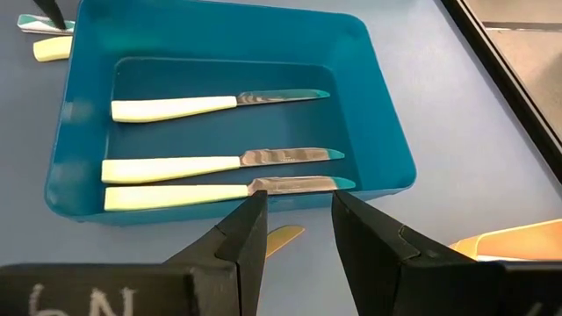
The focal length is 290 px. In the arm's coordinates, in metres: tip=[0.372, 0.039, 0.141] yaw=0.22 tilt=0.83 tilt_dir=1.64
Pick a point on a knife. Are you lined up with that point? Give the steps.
Knife: pixel (151, 197)
Going straight down, the gripper lands at: (264, 254)
Error right in the picture ≈ -0.093 m
Error up in the picture ≈ 0.038 m
Picture right, in the arm's axes = (cos(yaw), sin(yaw)) = (cos(0.22), sin(0.22)) = (0.976, 0.218)
Picture up, in the arm's axes = (-sin(yaw), cos(yaw)) = (-0.218, 0.976)
Move = error right × picture right + error up × picture up = -0.093 × (0.976, 0.218) + 0.038 × (-0.218, 0.976) = (-0.099, 0.017) m
Goal = tip + move = (0.372, 0.039) + (-0.099, 0.017) = (0.273, 0.056) m
Length of the move = √((-0.099)² + 0.017²) = 0.100 m
Lined up (within 0.02 m)? 0.100 ≥ 0.02, so no
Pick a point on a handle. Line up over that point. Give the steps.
Handle: pixel (145, 111)
Going straight down, the gripper lands at: (264, 254)
Error right in the picture ≈ -0.113 m
Error up in the picture ≈ 0.115 m
Picture right, in the arm's axes = (cos(yaw), sin(yaw)) = (cos(0.22), sin(0.22)) = (0.976, 0.218)
Picture up, in the arm's axes = (-sin(yaw), cos(yaw)) = (-0.218, 0.976)
Move = error right × picture right + error up × picture up = -0.113 × (0.976, 0.218) + 0.115 × (-0.218, 0.976) = (-0.135, 0.088) m
Goal = tip + move = (0.372, 0.039) + (-0.135, 0.088) = (0.237, 0.127) m
Length of the move = √((-0.135)² + 0.088²) = 0.161 m
Already lined up (within 0.02 m)? 0.161 ≥ 0.02, so no
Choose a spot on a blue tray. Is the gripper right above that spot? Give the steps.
Blue tray: pixel (162, 48)
Going straight down, the gripper lands at: (264, 254)
Error right in the picture ≈ -0.109 m
Error up in the picture ≈ 0.189 m
Picture right, in the arm's axes = (cos(yaw), sin(yaw)) = (cos(0.22), sin(0.22)) = (0.976, 0.218)
Picture up, in the arm's axes = (-sin(yaw), cos(yaw)) = (-0.218, 0.976)
Move = error right × picture right + error up × picture up = -0.109 × (0.976, 0.218) + 0.189 × (-0.218, 0.976) = (-0.148, 0.161) m
Goal = tip + move = (0.372, 0.039) + (-0.148, 0.161) = (0.224, 0.200) m
Length of the move = √((-0.148)² + 0.161²) = 0.219 m
Lined up (within 0.02 m)? 0.219 ≥ 0.02, so no
